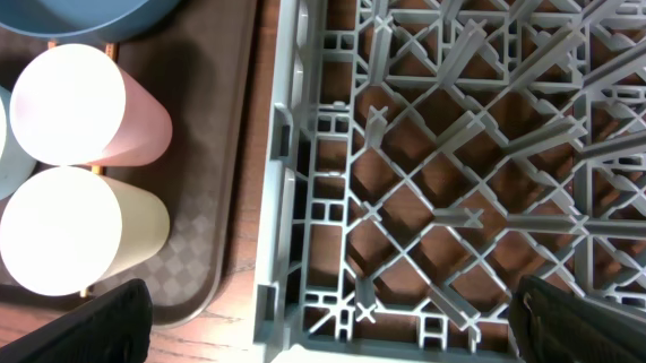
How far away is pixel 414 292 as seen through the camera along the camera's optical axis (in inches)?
10.92

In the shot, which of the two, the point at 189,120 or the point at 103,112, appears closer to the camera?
the point at 103,112

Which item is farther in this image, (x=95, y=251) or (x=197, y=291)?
(x=197, y=291)

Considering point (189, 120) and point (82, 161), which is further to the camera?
point (189, 120)

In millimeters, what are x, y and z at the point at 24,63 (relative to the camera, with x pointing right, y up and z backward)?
(-267, 105, -324)

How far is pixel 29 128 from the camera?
0.740 feet

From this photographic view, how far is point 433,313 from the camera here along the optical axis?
26.1 cm

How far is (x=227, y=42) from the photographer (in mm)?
310

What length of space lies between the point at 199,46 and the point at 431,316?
0.28 meters

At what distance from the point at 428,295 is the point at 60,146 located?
0.855 ft

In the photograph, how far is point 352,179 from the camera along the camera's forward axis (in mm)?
289

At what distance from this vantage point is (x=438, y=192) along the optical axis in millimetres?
283

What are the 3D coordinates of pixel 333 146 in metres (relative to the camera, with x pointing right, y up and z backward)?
(0.008, 0.028, -0.289)

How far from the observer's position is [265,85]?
0.31 metres

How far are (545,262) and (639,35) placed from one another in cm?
18.6

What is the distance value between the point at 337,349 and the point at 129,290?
0.20m

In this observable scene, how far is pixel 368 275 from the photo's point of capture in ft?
0.92
